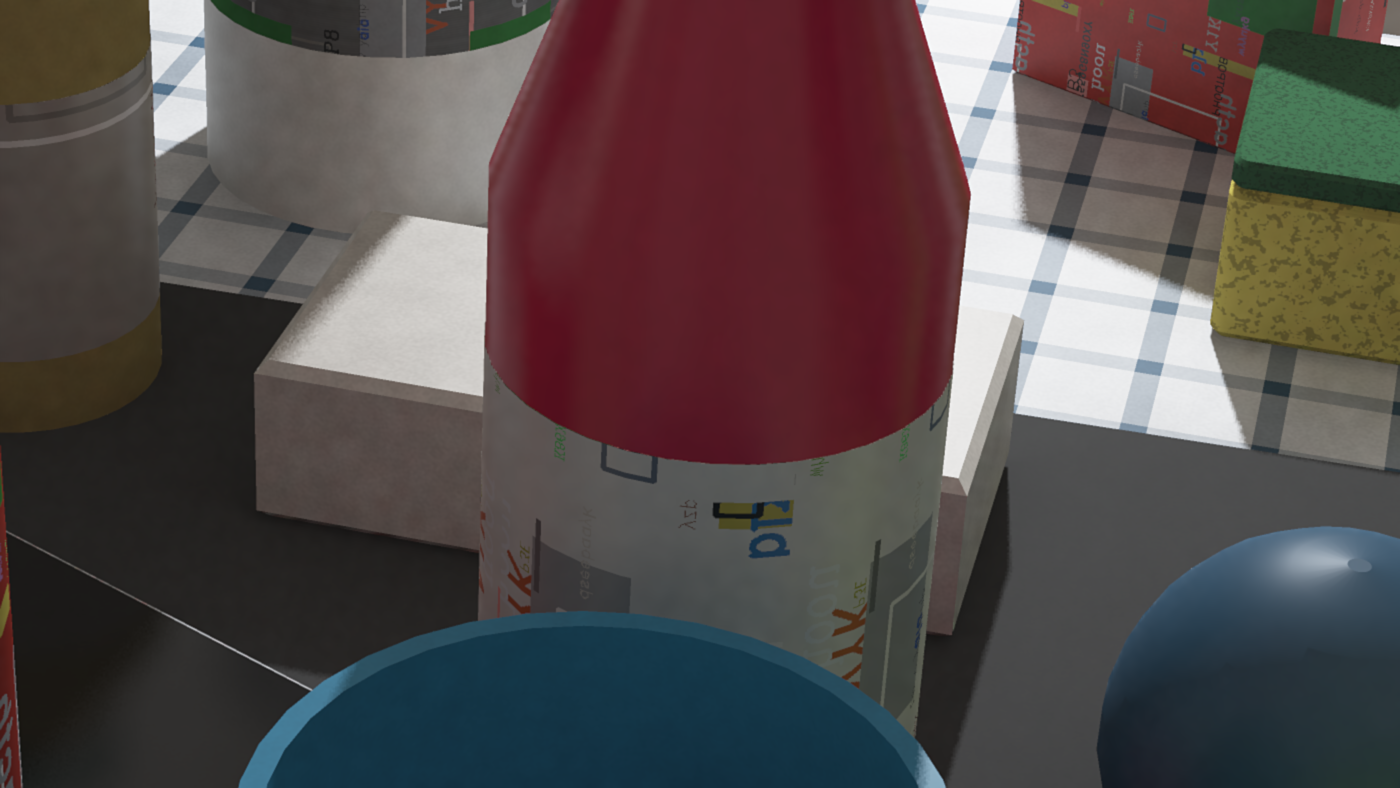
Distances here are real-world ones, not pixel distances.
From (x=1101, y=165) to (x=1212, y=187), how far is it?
24 millimetres

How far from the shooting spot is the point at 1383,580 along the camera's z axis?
0.48 metres

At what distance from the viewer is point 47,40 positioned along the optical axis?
58.1cm

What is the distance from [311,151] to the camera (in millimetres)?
683

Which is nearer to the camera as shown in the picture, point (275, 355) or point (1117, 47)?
point (275, 355)

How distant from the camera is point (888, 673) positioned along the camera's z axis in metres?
0.44

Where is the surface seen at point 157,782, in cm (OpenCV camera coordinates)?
(-8.3, 6.0, 52.0)

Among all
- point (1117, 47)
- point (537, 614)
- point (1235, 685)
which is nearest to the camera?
point (537, 614)

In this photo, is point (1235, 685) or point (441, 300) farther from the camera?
point (441, 300)

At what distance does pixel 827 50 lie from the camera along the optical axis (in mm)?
392

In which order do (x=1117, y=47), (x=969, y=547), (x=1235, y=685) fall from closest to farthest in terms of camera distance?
(x=1235, y=685) → (x=969, y=547) → (x=1117, y=47)

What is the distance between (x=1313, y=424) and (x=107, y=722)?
24.3cm

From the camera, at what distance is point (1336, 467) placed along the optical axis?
63.2 centimetres

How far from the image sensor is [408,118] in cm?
67.7

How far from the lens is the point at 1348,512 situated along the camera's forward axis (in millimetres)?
619

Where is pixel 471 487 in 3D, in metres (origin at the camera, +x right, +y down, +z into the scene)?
(-0.039, 0.016, 0.584)

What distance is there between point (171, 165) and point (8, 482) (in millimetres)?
126

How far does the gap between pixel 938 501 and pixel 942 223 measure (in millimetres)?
45

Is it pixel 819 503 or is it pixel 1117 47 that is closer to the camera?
pixel 819 503

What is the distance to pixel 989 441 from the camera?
0.58 m

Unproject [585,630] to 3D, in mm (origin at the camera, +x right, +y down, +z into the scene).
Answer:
(-13, 28, 397)

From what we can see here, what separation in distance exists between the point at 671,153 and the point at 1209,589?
13.5cm

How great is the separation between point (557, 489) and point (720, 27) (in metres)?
0.06
